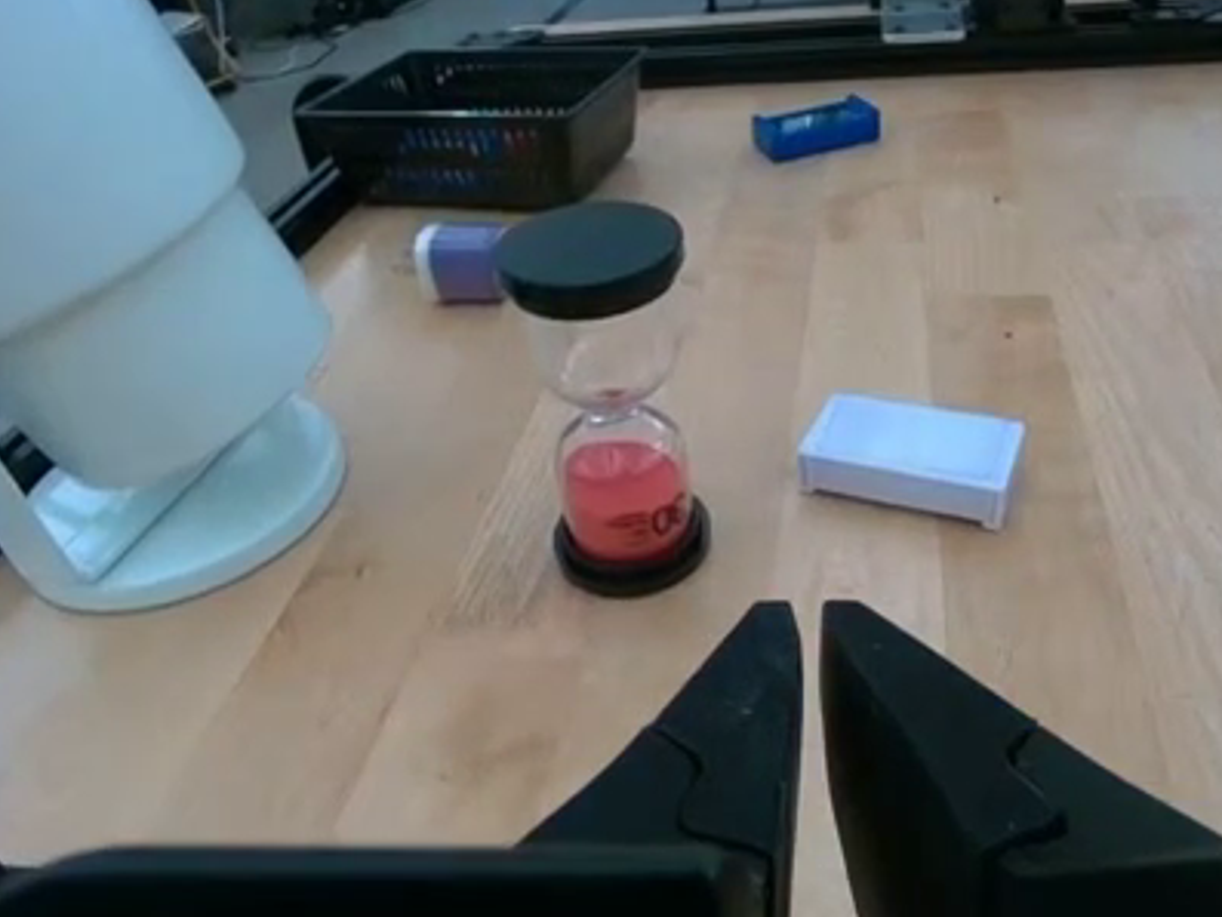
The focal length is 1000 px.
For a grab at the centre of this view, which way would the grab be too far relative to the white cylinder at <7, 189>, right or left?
Right
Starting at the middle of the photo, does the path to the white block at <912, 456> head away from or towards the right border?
Towards
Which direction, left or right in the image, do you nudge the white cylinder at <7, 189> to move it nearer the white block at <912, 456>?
Right
